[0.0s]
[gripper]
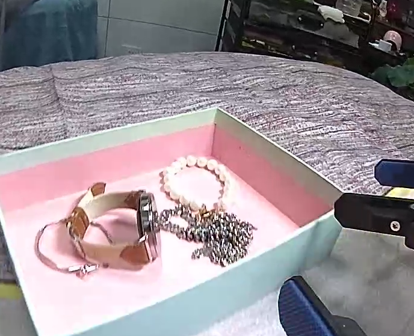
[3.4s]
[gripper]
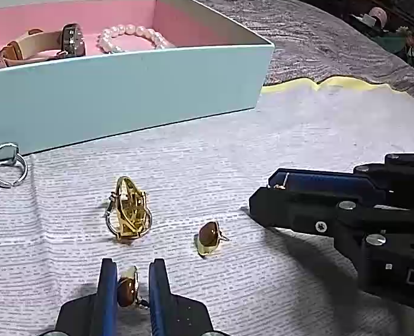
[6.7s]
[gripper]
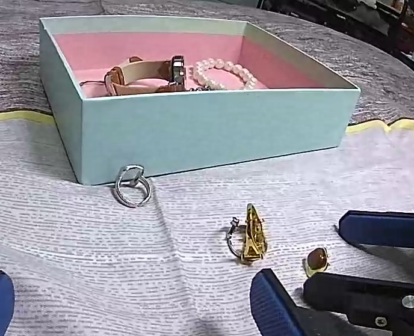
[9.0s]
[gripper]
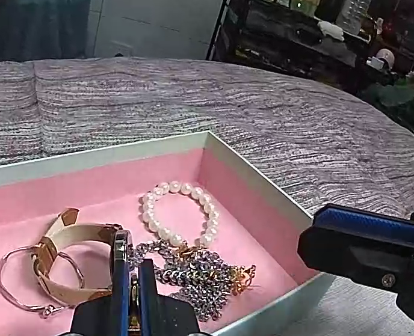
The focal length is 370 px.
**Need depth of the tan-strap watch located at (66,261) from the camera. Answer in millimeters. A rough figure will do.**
210 millimetres.

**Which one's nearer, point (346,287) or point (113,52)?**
Point (346,287).

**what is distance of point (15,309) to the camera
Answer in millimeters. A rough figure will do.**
172 millimetres.

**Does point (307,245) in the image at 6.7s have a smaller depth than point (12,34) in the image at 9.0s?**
Yes.

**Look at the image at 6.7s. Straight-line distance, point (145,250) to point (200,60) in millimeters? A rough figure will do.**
232 millimetres.

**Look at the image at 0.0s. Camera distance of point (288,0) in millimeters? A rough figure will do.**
831 millimetres.

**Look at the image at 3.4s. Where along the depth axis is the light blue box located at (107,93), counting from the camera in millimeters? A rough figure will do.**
175 millimetres.

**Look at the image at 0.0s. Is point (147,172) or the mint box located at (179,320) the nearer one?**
The mint box located at (179,320).

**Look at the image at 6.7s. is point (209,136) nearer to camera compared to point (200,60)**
Yes.

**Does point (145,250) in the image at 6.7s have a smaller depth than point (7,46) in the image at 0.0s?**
Yes.

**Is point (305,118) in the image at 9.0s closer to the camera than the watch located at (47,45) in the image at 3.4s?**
No.

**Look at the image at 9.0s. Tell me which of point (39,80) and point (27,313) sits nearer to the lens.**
Point (27,313).

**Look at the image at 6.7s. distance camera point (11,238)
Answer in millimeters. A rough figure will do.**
132 millimetres.

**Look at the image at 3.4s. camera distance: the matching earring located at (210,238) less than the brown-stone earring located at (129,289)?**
No.

